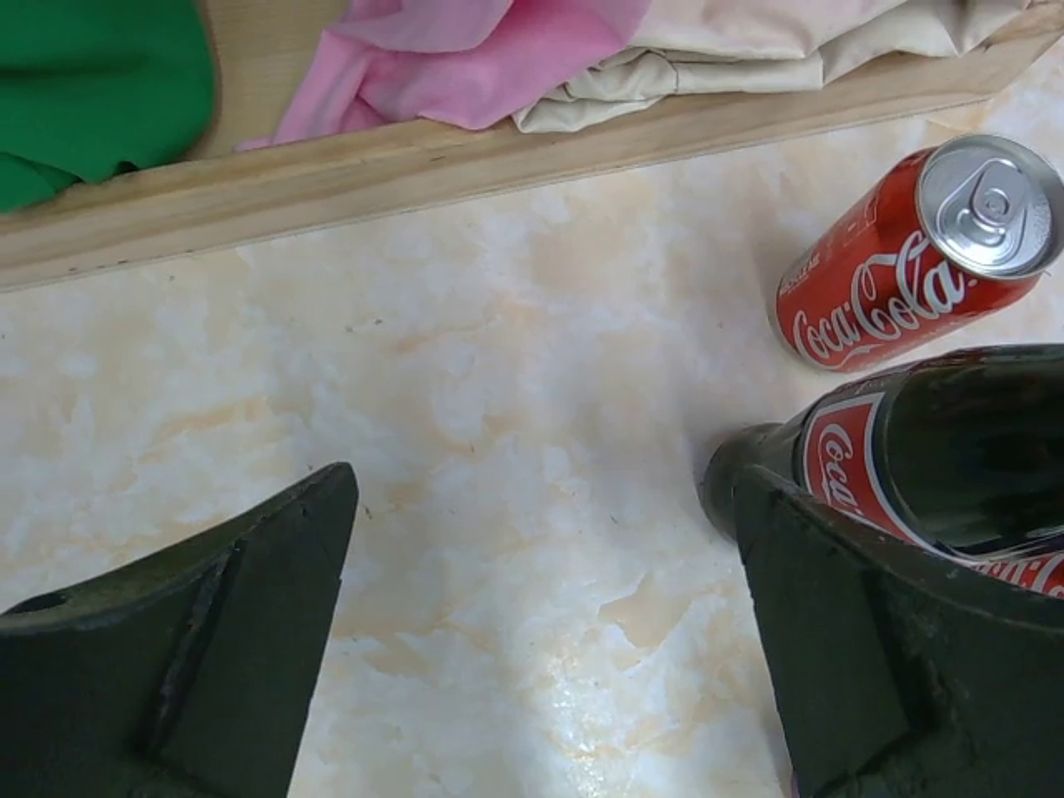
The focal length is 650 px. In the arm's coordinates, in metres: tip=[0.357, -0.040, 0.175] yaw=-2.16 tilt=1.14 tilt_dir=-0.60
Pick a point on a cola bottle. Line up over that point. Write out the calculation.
Cola bottle: at (940, 449)
Spot straight below the gripper: (543, 530)
Gap right in the image ≈ 0.092 m
Gap up in the image ≈ 0.008 m
Image right, in the arm's axes = (cos(yaw), sin(yaw)) = (cos(-2.16), sin(-2.16)) = (-0.556, -0.831)
Image up, in the arm's axes = (-sin(yaw), cos(yaw)) = (0.831, -0.556)
Move = gap right × image right + gap up × image up = 0.092 × (-0.556, -0.831) + 0.008 × (0.831, -0.556) = (-0.045, -0.081) m
Goal = tip + move = (0.357, -0.040) + (-0.045, -0.081) = (0.312, -0.121) m
Length of the move = √((-0.045)² + (-0.081)²) = 0.093 m
Lined up before the move (within 0.02 m)? 0.093 ≥ 0.02, so no
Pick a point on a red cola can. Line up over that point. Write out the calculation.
Red cola can: at (958, 231)
Spot straight below the gripper: (543, 530)
Gap right in the image ≈ 0.139 m
Gap up in the image ≈ 0.091 m
Image right, in the arm's axes = (cos(yaw), sin(yaw)) = (cos(-2.16), sin(-2.16)) = (-0.556, -0.831)
Image up, in the arm's axes = (-sin(yaw), cos(yaw)) = (0.831, -0.556)
Move = gap right × image right + gap up × image up = 0.139 × (-0.556, -0.831) + 0.091 × (0.831, -0.556) = (-0.002, -0.166) m
Goal = tip + move = (0.357, -0.040) + (-0.002, -0.166) = (0.355, -0.206) m
Length of the move = √((-0.002)² + (-0.166)²) = 0.166 m
Lined up before the move (within 0.02 m)? 0.166 ≥ 0.02, so no
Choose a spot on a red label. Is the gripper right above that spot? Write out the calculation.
Red label: at (840, 474)
Spot straight below the gripper: (543, 530)
Gap right in the image ≈ 0.083 m
Gap up in the image ≈ 0.007 m
Image right, in the arm's axes = (cos(yaw), sin(yaw)) = (cos(-2.16), sin(-2.16)) = (-0.556, -0.831)
Image up, in the arm's axes = (-sin(yaw), cos(yaw)) = (0.831, -0.556)
Move = gap right × image right + gap up × image up = 0.083 × (-0.556, -0.831) + 0.007 × (0.831, -0.556) = (-0.040, -0.073) m
Goal = tip + move = (0.357, -0.040) + (-0.040, -0.073) = (0.317, -0.113) m
Length of the move = √((-0.040)² + (-0.073)²) = 0.083 m
Lined up (within 0.02 m)? 0.083 ≥ 0.02, so no
